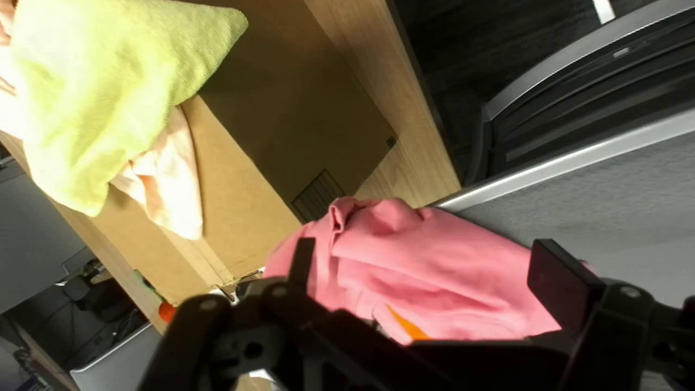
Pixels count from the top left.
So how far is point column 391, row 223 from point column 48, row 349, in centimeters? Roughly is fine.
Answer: Roughly 348cm
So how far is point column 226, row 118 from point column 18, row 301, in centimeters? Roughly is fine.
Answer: Roughly 144cm
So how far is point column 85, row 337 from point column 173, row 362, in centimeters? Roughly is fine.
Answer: Roughly 355cm
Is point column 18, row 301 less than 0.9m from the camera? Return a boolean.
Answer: False
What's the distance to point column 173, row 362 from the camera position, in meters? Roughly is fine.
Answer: Roughly 0.09m
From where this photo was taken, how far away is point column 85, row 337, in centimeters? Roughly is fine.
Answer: Roughly 292cm
